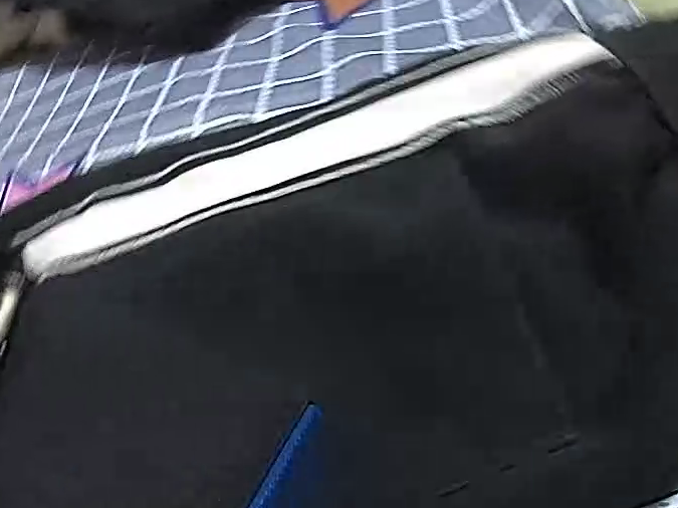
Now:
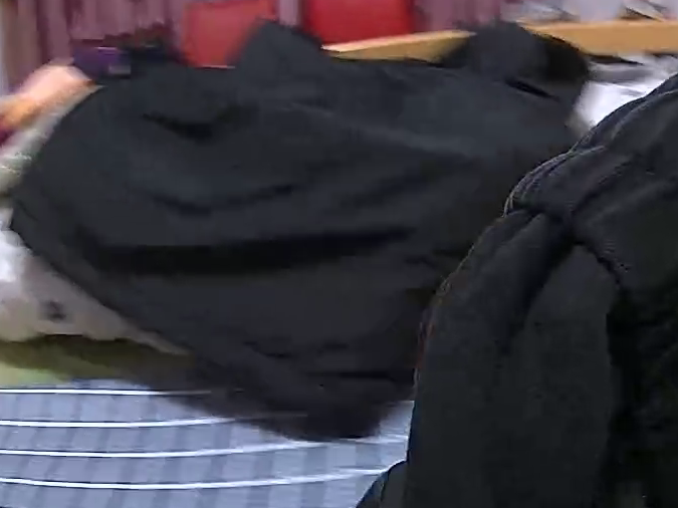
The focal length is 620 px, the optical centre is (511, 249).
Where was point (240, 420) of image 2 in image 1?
[108, 64]
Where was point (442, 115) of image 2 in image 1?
out of view
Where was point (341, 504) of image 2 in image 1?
[165, 101]
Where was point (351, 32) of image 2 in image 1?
out of view
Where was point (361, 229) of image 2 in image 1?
out of view
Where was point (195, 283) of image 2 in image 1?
out of view
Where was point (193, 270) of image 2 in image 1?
out of view
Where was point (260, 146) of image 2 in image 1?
out of view
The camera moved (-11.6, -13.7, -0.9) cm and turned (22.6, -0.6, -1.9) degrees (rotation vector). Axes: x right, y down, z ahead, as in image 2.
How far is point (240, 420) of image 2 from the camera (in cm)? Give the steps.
Match in image 1: (108, 64)
Lens distortion: too large to triangulate
Depth by eye ~ 48.0 cm
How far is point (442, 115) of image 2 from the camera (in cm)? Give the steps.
Match in image 1: out of view, so can't triangulate
Depth by eye ~ 58.8 cm
